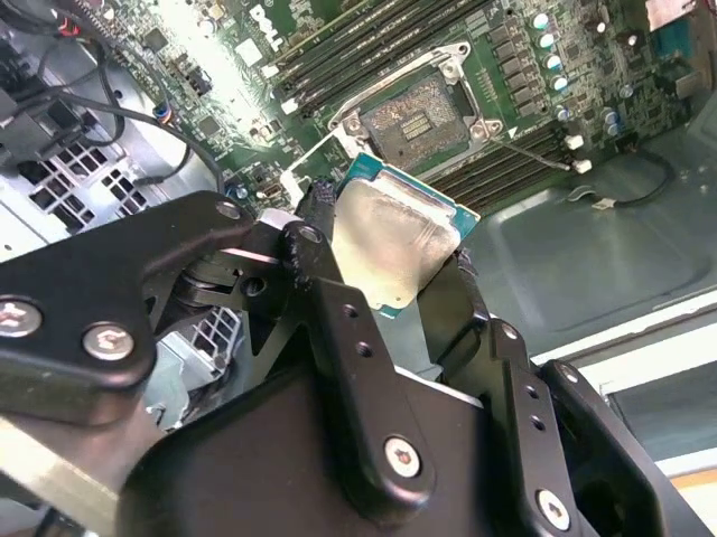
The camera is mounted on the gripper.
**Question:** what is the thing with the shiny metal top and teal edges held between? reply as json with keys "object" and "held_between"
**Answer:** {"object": "cpu", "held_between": "black gripper fingers"}

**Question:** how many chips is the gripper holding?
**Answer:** just one

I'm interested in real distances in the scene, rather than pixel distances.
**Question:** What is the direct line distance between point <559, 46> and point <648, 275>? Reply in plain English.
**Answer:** As the crow flies, point <559, 46> to point <648, 275> is 14.9 cm.

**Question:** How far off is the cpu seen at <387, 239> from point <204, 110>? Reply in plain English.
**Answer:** The vector from point <204, 110> to the cpu seen at <387, 239> has a length of 21.5 cm.

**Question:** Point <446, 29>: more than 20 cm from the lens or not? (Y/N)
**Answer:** Y.

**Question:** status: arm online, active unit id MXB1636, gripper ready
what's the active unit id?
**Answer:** it's MXB1636

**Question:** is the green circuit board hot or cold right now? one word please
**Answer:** unknown

